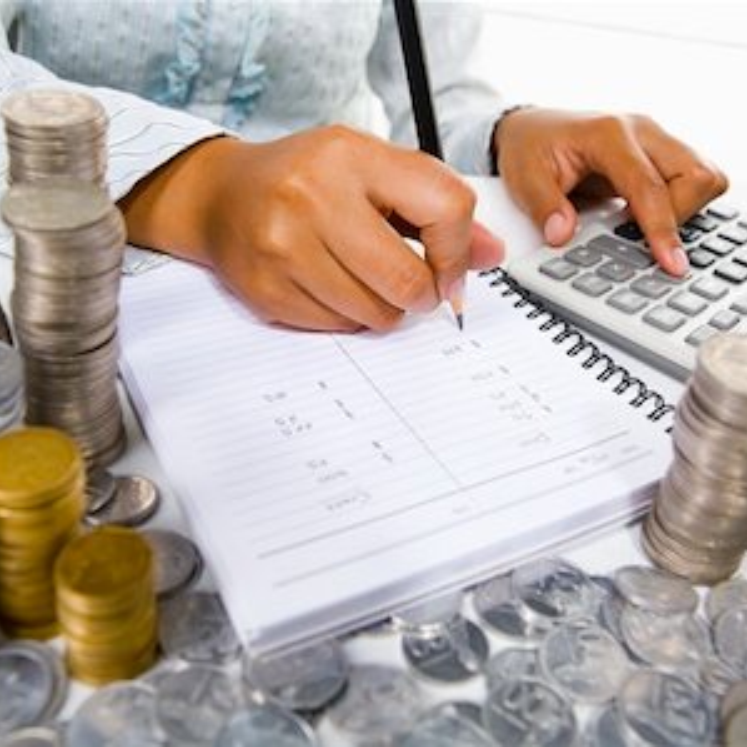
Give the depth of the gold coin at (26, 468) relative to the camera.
About 296mm.
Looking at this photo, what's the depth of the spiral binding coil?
About 409mm.
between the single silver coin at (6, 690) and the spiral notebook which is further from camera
The spiral notebook.
